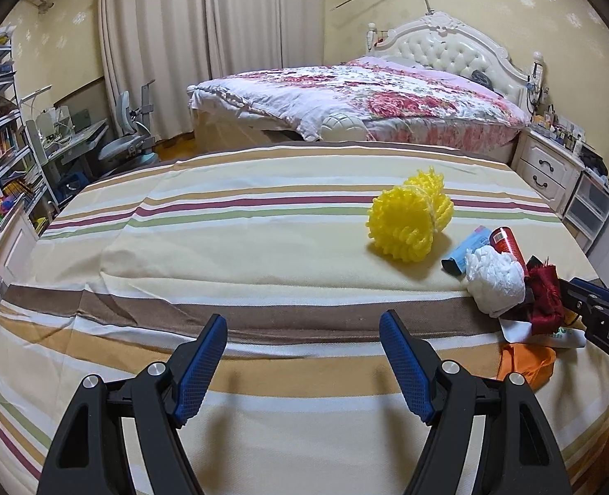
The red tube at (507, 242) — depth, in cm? 15.4
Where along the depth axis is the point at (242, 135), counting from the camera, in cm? 89.7
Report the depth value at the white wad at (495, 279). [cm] 12.1
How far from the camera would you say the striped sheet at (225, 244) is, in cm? 19.8
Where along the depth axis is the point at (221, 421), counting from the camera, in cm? 10.3
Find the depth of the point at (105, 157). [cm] 143.9
